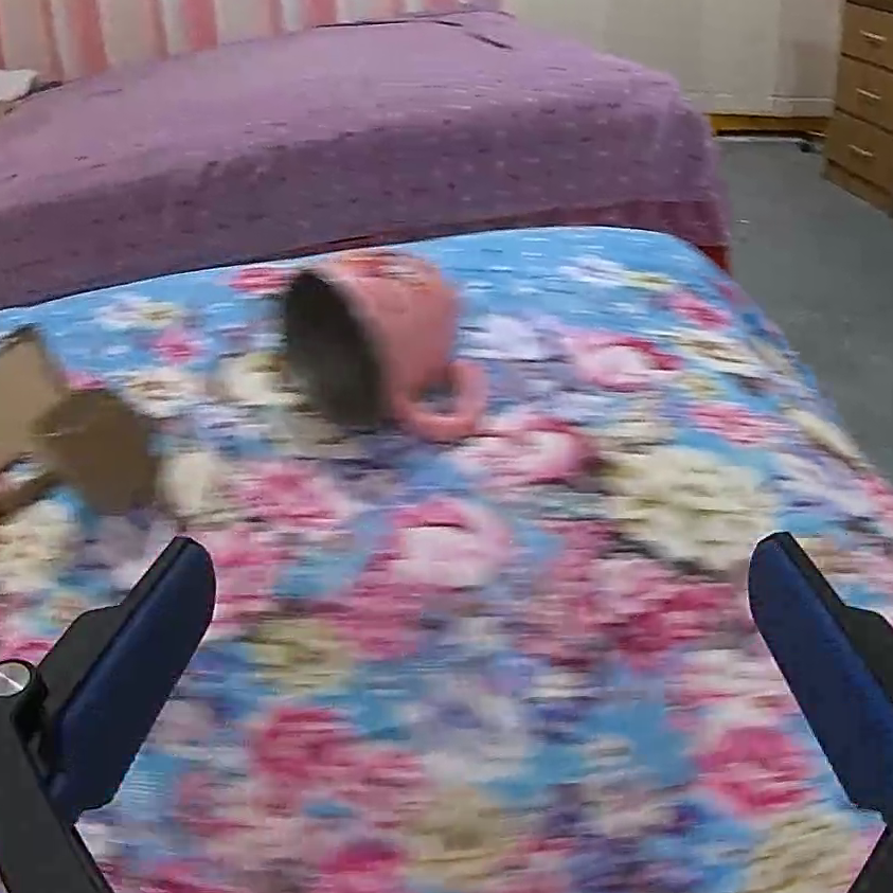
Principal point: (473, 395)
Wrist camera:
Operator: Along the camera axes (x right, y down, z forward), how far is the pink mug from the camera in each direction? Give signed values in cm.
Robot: [-4.5, -1.7, 26.9]
